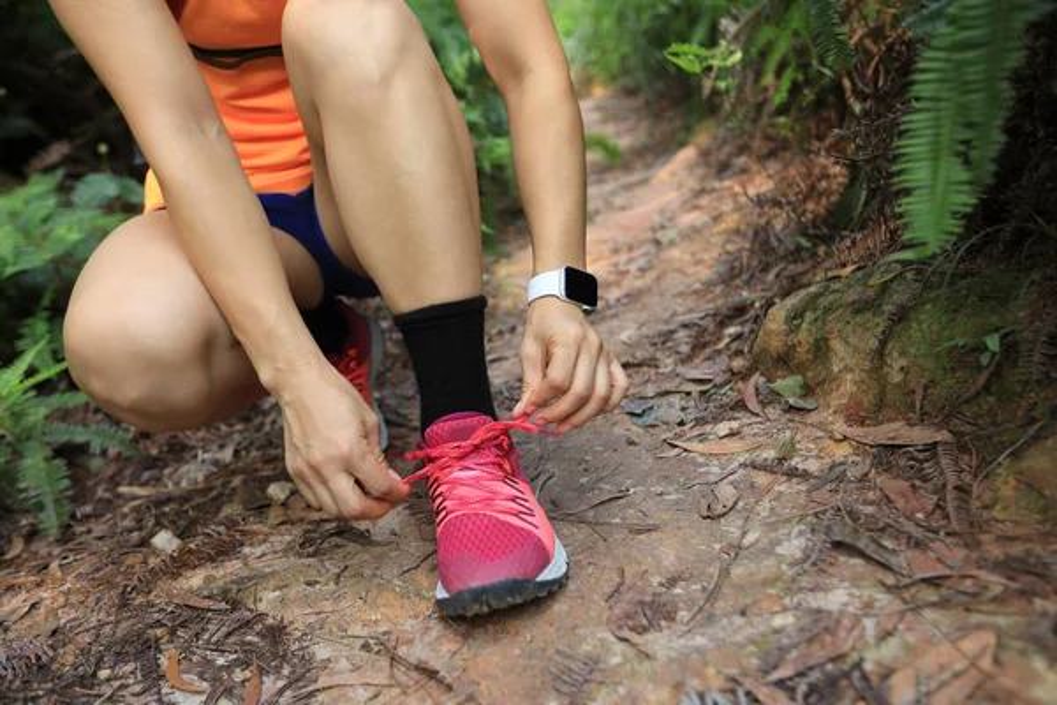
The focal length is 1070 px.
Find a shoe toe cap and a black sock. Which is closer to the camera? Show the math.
Shoe toe cap: at (487, 552), depth ~ 84.7 cm
Black sock: at (448, 358), depth ~ 94.9 cm
Comparison: 84.7 < 94.9
Closer to the camera: shoe toe cap
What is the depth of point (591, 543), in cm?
91.6
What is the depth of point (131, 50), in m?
0.895
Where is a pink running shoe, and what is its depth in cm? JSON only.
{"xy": [487, 519], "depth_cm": 87.4}
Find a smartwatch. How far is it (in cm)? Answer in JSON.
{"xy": [566, 288], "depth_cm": 91.6}
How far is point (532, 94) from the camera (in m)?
0.973
